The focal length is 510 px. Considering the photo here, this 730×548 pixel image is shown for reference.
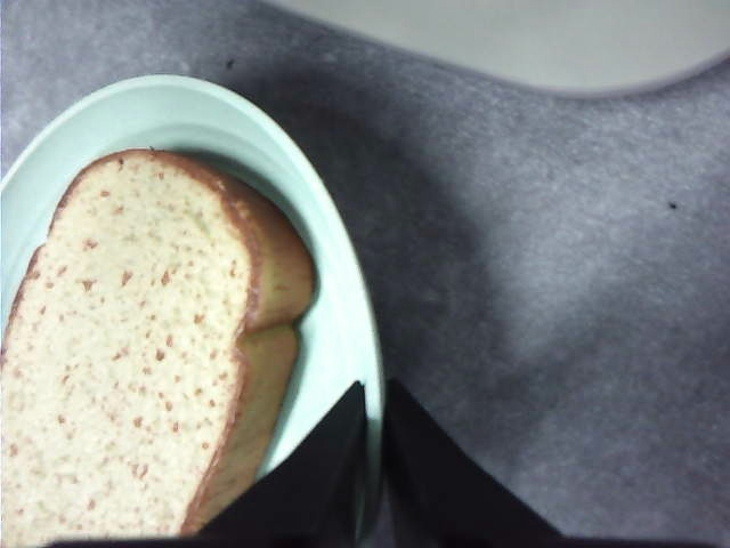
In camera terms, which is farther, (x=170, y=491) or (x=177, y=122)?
(x=177, y=122)

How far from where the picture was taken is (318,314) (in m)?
0.141

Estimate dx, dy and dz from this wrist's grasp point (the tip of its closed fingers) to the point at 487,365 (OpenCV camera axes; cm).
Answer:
(3.0, -0.4, 1.7)

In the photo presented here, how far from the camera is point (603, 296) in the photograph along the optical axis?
5.20 inches

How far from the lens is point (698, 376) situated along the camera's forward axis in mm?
122

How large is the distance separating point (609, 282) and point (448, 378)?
0.049 meters

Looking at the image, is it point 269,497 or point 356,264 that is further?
point 356,264

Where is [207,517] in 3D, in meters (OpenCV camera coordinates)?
(-0.043, 0.064, 0.135)

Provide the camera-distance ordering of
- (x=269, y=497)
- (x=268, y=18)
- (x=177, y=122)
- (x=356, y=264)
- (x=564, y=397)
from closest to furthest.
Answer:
(x=269, y=497) < (x=356, y=264) < (x=564, y=397) < (x=177, y=122) < (x=268, y=18)

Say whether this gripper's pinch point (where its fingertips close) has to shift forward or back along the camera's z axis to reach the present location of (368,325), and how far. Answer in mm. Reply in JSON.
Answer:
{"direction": "back", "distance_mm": 23}

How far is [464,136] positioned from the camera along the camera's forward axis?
0.152 metres

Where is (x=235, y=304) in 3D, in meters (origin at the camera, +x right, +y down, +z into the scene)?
(-0.036, 0.008, 0.133)

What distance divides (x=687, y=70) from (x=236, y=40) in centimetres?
15.0

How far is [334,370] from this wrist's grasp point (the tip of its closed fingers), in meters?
0.018

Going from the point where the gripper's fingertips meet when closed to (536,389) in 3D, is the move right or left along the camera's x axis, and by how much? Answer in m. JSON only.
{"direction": "right", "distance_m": 0.042}

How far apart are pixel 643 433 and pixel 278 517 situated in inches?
3.75

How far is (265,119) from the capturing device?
12.3 cm

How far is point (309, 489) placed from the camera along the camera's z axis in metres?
0.076

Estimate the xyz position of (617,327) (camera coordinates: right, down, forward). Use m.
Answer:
(0.061, 0.014, 0.130)

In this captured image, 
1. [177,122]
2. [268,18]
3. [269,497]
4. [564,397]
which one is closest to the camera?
[269,497]

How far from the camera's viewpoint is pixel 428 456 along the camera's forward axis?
0.085 metres

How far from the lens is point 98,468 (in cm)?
15.0

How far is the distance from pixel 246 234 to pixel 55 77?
166 mm

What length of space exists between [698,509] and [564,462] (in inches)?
1.18

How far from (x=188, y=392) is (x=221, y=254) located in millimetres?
38

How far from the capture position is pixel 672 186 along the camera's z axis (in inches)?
5.11

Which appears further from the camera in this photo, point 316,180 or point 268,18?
point 268,18
